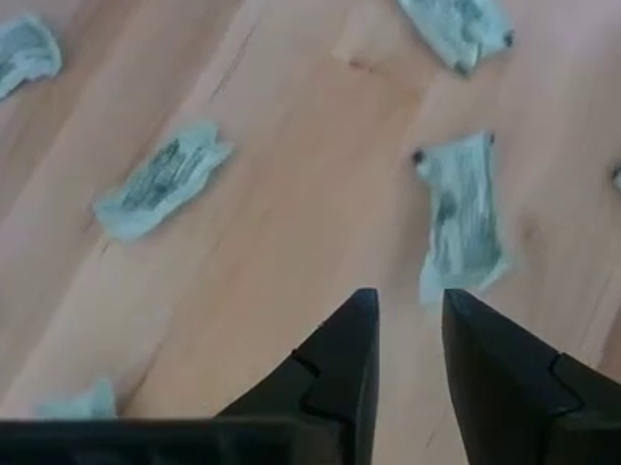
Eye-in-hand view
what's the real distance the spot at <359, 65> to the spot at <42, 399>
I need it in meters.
about 0.166 meters
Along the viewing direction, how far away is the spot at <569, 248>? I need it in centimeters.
about 15.6 centimeters
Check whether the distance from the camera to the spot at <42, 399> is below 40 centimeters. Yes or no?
yes
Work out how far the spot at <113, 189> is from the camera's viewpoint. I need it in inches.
about 8.2 inches
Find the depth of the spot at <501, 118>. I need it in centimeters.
about 17.4 centimeters
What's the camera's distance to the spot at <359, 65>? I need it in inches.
about 7.7 inches
